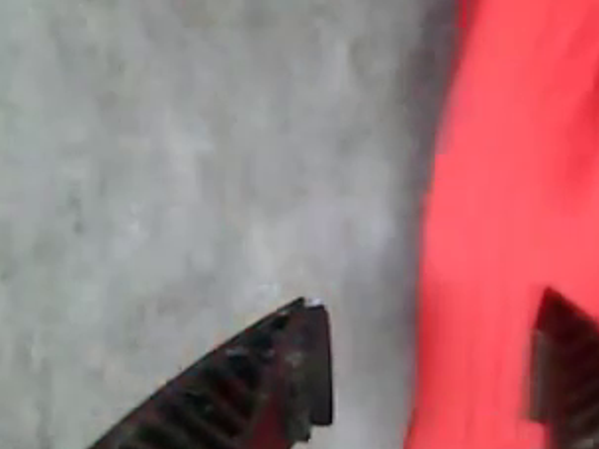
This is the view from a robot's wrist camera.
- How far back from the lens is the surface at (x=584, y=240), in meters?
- ~0.15 meters
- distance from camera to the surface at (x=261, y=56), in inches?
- ~6 inches
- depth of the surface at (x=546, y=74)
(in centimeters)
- ~14 centimeters
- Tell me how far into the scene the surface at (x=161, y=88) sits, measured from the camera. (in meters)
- ~0.16 meters
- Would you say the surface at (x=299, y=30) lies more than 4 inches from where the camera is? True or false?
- true
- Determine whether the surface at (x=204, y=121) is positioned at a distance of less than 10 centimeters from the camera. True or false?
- false
